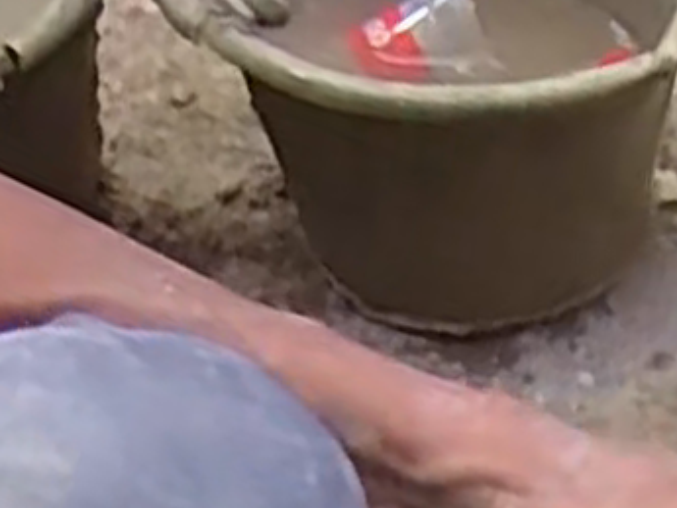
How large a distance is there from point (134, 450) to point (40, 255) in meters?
0.11

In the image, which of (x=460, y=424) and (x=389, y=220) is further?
(x=389, y=220)

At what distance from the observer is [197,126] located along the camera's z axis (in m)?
0.96

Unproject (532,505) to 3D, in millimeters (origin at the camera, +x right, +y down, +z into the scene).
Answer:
(44, 57, 334)

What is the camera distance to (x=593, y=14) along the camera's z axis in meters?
0.86

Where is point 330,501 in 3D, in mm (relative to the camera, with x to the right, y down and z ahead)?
(-2, 51, 303)

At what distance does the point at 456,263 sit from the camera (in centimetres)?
84.2

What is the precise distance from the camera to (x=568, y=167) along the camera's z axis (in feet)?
2.34

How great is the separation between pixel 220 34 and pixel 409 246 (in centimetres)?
21.8

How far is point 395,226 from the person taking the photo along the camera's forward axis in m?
0.84

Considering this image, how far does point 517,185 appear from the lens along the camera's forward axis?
744 mm

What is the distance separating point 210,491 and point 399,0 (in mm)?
609

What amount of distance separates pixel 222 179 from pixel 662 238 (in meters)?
0.28

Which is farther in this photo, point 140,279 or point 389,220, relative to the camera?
point 389,220

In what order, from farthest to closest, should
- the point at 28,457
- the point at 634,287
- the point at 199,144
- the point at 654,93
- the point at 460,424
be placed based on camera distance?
the point at 199,144, the point at 634,287, the point at 654,93, the point at 460,424, the point at 28,457

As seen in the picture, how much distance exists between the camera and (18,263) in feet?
1.23

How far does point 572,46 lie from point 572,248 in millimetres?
152

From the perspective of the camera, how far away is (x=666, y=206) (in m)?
0.85

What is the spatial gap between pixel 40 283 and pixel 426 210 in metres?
0.45

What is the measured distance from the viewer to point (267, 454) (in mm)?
296

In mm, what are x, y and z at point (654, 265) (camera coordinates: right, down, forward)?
(179, 7, 826)

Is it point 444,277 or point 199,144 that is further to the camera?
point 199,144

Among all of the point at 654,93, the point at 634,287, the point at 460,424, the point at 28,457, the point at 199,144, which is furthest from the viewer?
the point at 199,144
